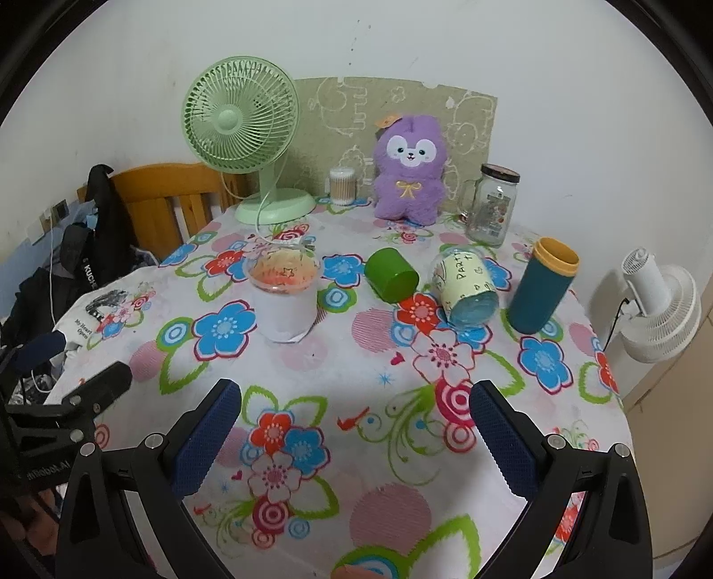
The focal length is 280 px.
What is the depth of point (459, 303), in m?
0.258
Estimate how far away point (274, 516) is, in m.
0.145
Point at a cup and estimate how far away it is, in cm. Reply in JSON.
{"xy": [551, 270], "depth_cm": 22.5}
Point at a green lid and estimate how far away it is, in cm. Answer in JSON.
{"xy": [390, 274], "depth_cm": 29.4}
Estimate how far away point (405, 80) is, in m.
0.399
